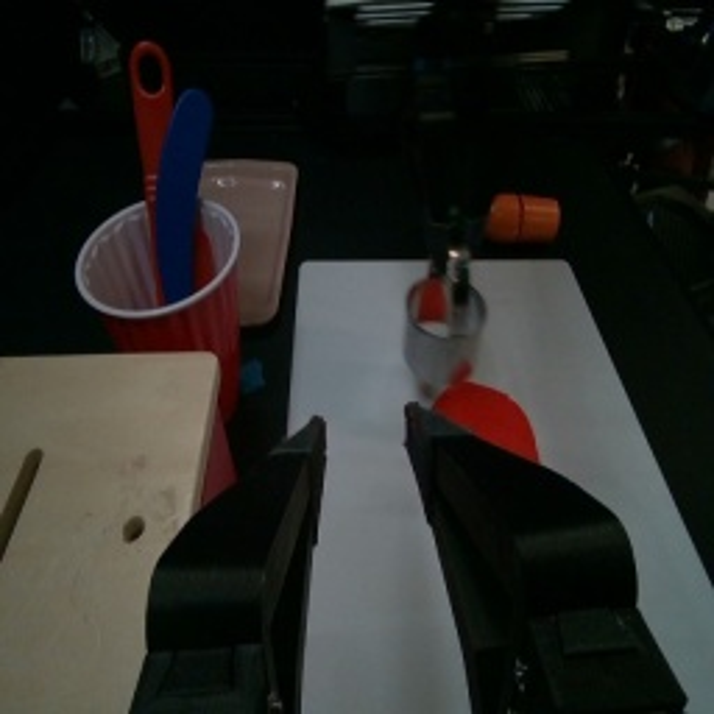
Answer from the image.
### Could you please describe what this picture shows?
The picture shows a pair of black gripper jaws over a dark work surface holding a white board, a light wooden object, a red cup containing utensils, a pink tray, a grey cup and a few small red and orange objects.

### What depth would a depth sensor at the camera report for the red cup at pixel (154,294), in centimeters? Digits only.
30.9

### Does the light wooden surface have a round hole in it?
Yes, the light wooden surface has a round hole in it.

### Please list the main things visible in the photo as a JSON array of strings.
["black gripper jaws", "red cup with a white interior", "red utensil handle with a hole", "blue utensil", "pink tray", "light wooden board", "white board", "grey cup", "flat red object with a rounded edge", "orange object"]

